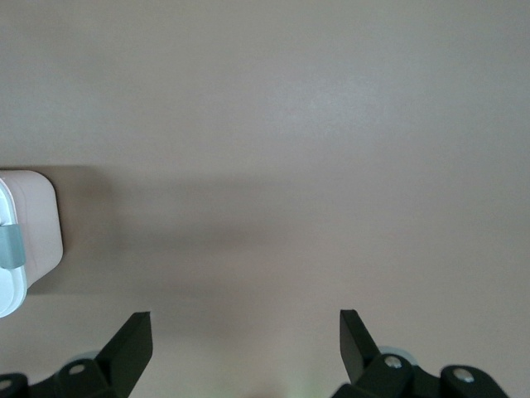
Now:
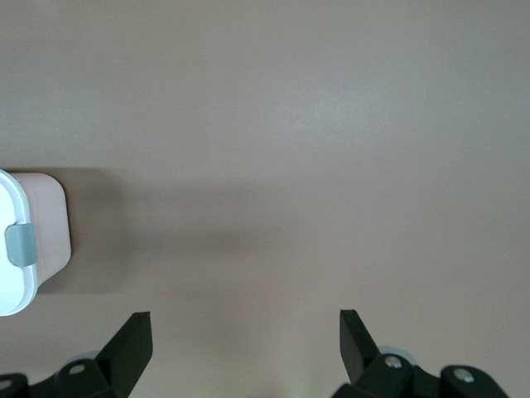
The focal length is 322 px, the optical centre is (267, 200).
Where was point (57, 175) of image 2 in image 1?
[46, 172]
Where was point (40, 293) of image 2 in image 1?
[30, 295]
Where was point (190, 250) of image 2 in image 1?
[185, 248]
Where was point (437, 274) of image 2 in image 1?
[439, 270]
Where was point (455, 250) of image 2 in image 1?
[457, 245]
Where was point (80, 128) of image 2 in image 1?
[69, 123]
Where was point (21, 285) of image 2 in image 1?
[11, 287]
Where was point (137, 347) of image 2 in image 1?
on the gripper
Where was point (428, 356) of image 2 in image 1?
[428, 356]
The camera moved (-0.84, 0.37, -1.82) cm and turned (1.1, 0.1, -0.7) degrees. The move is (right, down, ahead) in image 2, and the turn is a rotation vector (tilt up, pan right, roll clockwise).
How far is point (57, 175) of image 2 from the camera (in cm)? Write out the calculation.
In image 1: (46, 172)
Lens distortion: small
Without the rotation = (46, 172) rotated by (-1.1, -0.1, 0.7) degrees = (46, 175)
Disparity in x = 46 − 57 = -11 px
Pixels from centre = 46 − 267 = -221 px
Depth = (focal length × move right − pixels from centre × move ahead) / disparity = (322 × (-0.84) − (-221) × (-1.82)) / (-11) = (-270.48 − 402.22) / (-11) = -672.7 / (-11) = 61.2 cm
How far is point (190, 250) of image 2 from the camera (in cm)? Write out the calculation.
In image 1: (185, 248)
Lens distortion: small
Without the rotation = (185, 248) rotated by (-1.1, -0.1, 0.7) degrees = (184, 253)
Disparity in x = 184 − 190 = -6 px, too small to triangulate
Depth ≈ 63.2 cm
